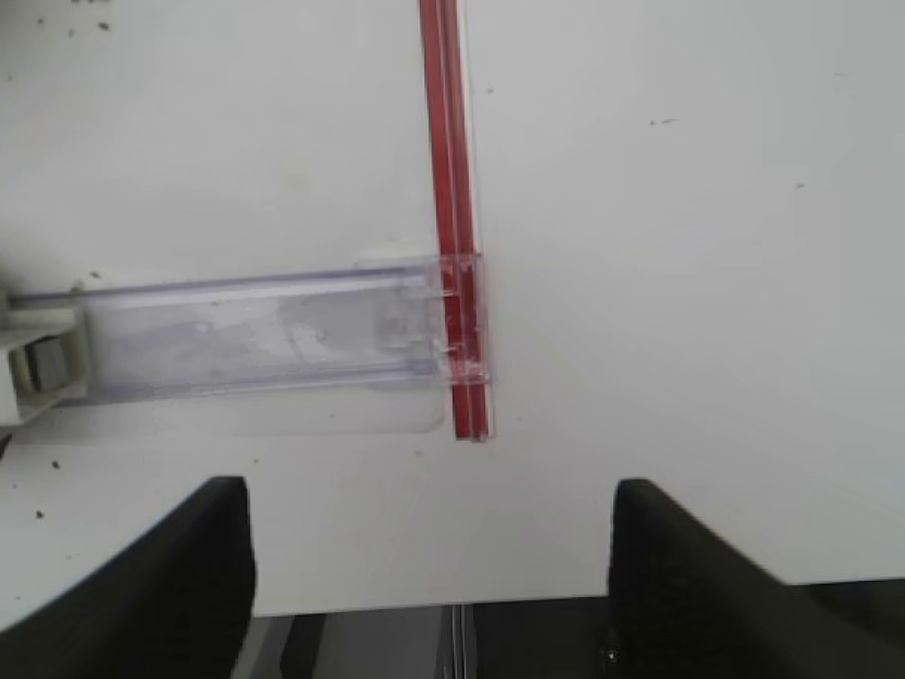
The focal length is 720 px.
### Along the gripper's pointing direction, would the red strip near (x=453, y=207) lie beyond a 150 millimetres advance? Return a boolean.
False

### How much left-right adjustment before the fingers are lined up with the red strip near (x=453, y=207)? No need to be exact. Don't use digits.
Right by seven millimetres

